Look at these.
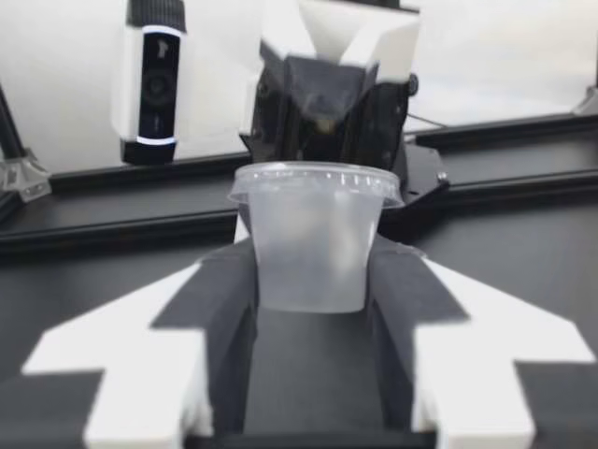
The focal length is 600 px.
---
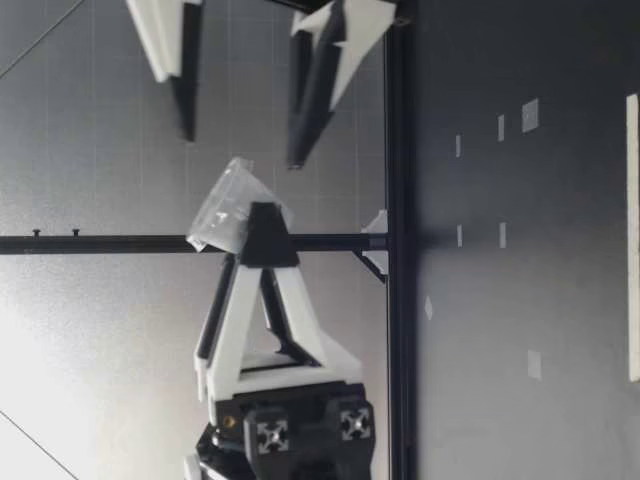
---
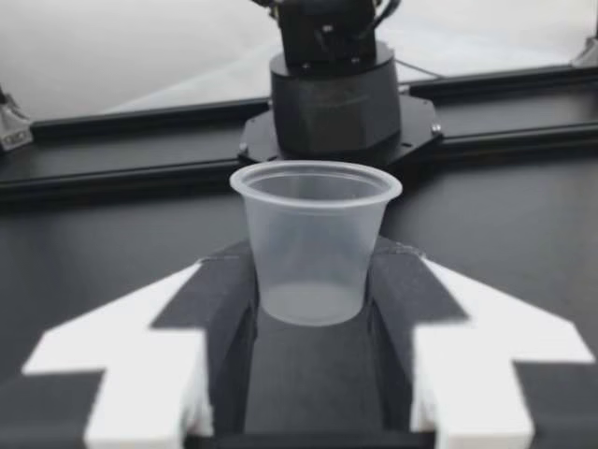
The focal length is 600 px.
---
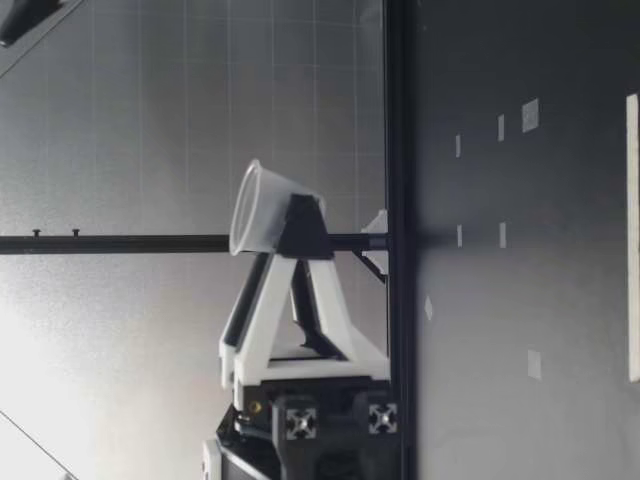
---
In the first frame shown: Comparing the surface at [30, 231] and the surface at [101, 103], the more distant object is the surface at [101, 103].
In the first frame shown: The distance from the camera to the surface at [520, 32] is 31.5 inches.
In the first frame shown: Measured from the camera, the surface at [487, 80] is 33.3 inches away.
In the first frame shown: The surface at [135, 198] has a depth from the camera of 28.2 inches.
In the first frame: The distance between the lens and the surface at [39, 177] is 30.5 inches.
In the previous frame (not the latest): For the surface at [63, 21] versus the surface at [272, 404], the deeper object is the surface at [63, 21].
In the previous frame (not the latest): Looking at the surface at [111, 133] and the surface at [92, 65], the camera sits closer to the surface at [111, 133].
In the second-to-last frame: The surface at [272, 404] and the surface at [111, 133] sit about 20.1 inches from each other.
